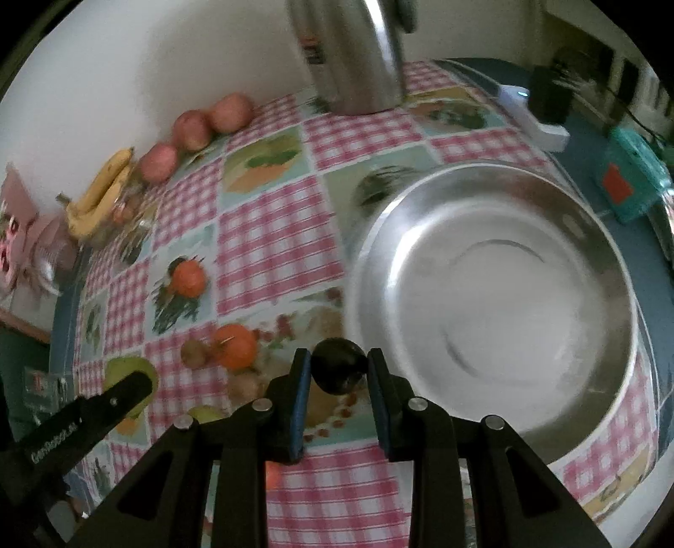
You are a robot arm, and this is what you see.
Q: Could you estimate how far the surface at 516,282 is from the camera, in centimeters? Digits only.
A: 16.2
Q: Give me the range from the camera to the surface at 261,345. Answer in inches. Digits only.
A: 7.8
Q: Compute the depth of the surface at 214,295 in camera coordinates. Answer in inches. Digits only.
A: 9.0
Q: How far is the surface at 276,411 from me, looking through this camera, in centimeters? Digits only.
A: 7.9
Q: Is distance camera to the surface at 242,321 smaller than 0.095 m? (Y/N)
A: N
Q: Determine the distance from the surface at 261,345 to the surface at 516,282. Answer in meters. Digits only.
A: 0.207
